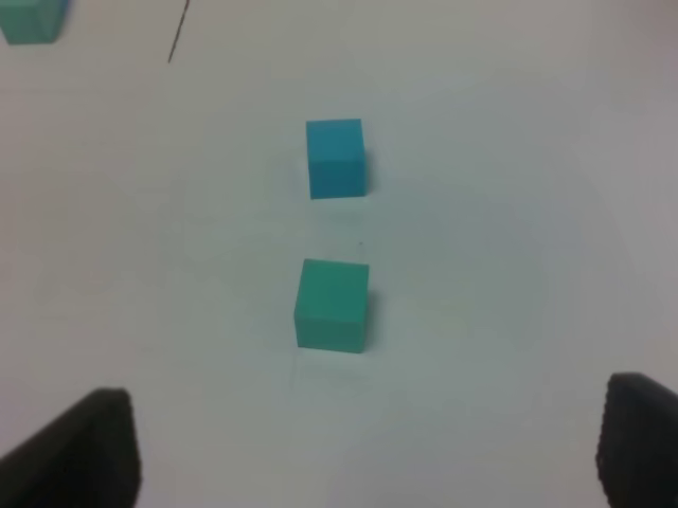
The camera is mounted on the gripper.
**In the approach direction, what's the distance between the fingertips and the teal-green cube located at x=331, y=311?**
about 22.2 centimeters

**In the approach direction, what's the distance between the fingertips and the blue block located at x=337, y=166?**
about 32.8 centimeters

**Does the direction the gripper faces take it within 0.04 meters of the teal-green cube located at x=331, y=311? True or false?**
false

